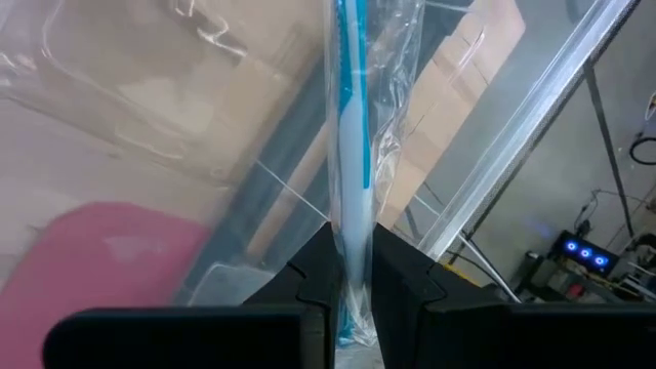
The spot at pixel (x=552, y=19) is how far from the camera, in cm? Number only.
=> 36.7
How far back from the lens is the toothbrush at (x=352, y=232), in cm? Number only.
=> 8.4
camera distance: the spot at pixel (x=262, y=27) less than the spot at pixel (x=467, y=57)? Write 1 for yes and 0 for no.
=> 1
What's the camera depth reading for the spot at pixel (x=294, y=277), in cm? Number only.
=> 6.9
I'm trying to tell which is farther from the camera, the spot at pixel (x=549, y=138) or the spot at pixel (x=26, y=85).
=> spot at pixel (x=549, y=138)
